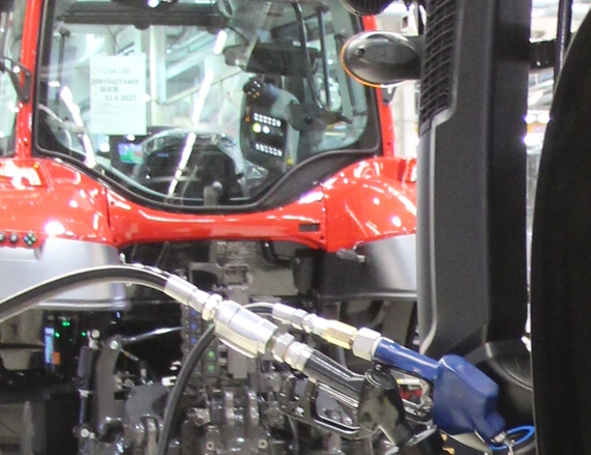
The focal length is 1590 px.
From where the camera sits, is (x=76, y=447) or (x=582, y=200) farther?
(x=76, y=447)

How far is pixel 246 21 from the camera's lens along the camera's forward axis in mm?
5626

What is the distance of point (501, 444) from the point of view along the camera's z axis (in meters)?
2.33

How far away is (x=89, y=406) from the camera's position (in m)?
5.32

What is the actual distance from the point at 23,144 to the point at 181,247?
2.09ft

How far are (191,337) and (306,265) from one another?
0.73m

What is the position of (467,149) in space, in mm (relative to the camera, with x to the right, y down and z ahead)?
(264, -119, 2460)

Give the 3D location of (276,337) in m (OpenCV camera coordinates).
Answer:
(-0.03, 0.20, 2.84)

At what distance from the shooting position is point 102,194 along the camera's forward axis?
520cm

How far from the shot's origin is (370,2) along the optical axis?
2586 millimetres

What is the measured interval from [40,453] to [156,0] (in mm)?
1609

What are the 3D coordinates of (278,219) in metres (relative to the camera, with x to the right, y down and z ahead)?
(-0.06, -0.03, 5.34)

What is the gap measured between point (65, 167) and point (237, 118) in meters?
0.63

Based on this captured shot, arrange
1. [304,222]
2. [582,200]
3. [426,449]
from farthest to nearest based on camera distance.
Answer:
[304,222] → [426,449] → [582,200]

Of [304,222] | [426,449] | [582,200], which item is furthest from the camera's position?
[304,222]

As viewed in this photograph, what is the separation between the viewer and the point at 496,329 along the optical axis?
97.1 inches

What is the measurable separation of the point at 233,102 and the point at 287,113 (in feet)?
0.66

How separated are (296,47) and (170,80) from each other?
18.8 inches

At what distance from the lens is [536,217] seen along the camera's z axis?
6.75 ft

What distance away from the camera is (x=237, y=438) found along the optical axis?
4810 millimetres

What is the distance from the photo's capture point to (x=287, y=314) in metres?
2.92

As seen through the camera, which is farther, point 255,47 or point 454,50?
point 255,47

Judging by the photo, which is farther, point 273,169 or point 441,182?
point 273,169
